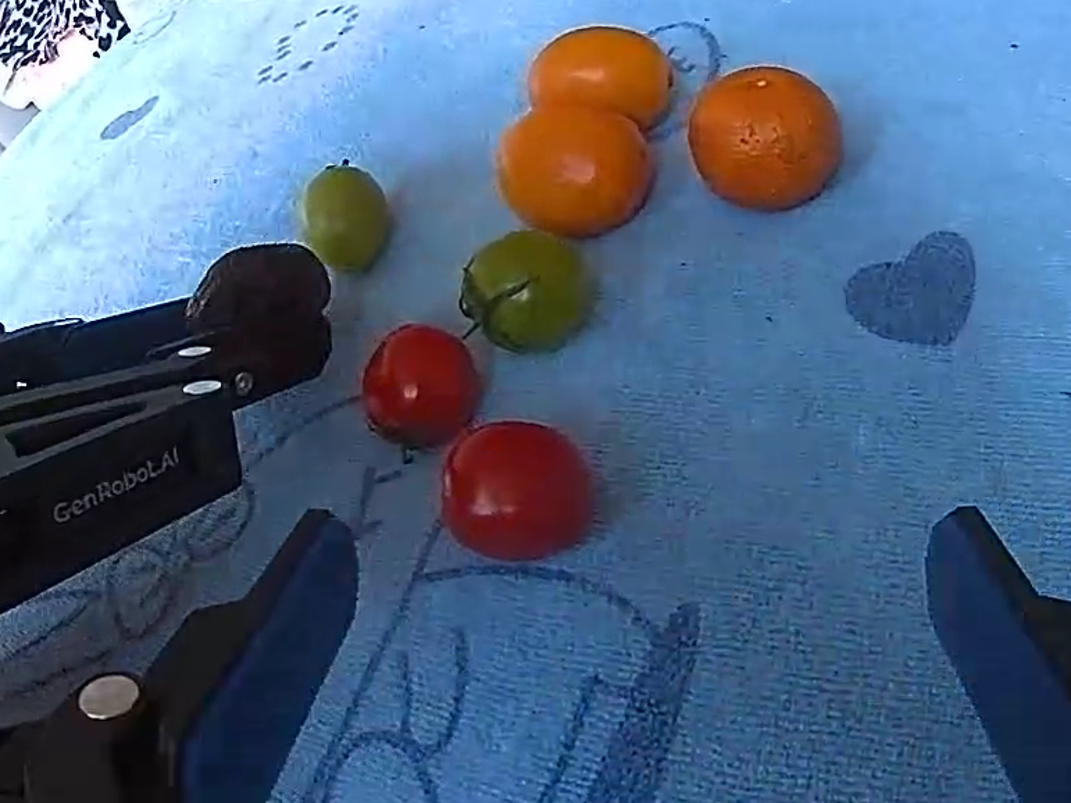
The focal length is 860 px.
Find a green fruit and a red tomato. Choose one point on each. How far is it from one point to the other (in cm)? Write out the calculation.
Green fruit: pixel (531, 292), depth ≈ 19.2 cm
Red tomato: pixel (516, 479), depth ≈ 15.6 cm
Difference in the image plane ≈ 3.5 cm
Depth difference = 19.2 - 15.6 = 3.6 cm
Total distance = √(difference in the image plane² + depth difference²) = √(3.5² + 3.6²) = 5.0 cm
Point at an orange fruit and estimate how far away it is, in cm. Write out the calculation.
Location: (763, 128)
Edges: (689, 138), (841, 138)
Apparent size = 841 - 689 = 152 px
Real size ≈ 3.9 cm
Depth = focal length × real size / apparent size = 860 × 3.9 / 152 = 22.1 cm
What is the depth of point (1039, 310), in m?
0.179
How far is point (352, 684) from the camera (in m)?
0.154
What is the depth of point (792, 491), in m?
0.165
